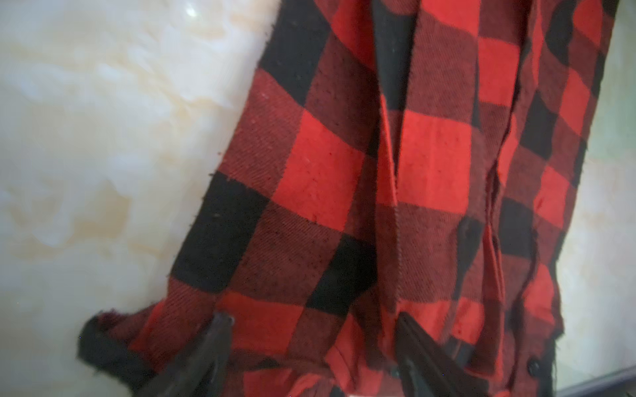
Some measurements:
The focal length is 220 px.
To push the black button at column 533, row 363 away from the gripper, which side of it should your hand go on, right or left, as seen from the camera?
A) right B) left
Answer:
B) left
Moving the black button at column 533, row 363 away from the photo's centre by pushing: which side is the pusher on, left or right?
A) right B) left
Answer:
B) left
